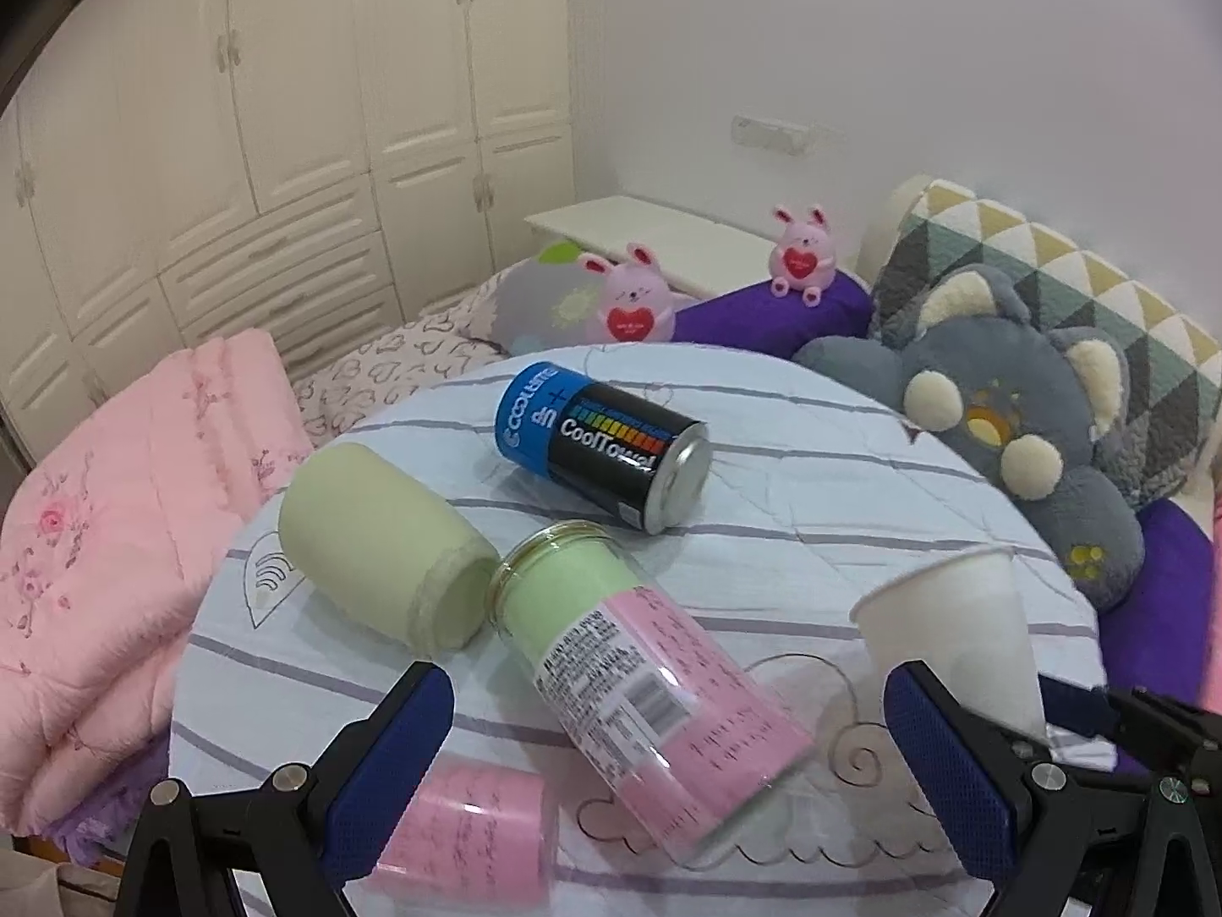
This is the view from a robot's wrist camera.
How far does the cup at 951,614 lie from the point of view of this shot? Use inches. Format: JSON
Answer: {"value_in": 5.7}
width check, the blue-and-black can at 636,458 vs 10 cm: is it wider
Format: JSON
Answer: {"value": false}
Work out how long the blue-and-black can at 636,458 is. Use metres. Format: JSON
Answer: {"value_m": 0.119}
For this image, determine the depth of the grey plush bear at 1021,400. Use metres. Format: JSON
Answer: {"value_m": 0.590}
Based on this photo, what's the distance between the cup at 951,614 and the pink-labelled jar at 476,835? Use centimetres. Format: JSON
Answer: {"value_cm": 16.5}
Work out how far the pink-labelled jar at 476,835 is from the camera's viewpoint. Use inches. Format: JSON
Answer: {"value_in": 5.3}
